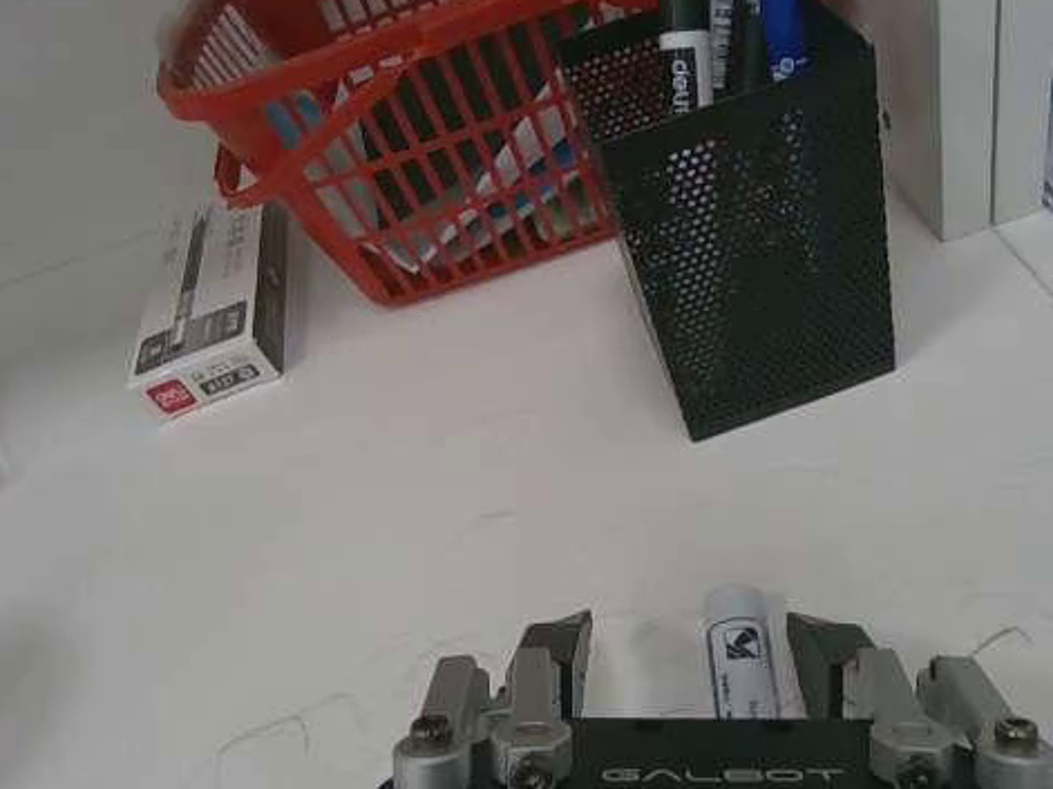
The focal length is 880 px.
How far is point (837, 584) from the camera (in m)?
0.24
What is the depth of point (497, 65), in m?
0.31
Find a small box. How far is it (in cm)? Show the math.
Location: (217, 309)
Opposite edges: (147, 305), (288, 314)
Size in pixels = sqrt((288 - 147)^2 + (314 - 305)^2) = 141 px
Physical size ≈ 6.5 cm
Depth = focal length * physical size / size in pixels = 880 * 6.5 / 141 = 40.6 cm
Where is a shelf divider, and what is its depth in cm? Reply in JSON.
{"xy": [969, 56], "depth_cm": 27.3}
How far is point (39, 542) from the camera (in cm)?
34.3
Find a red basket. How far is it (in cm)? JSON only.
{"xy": [392, 103], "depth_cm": 30.6}
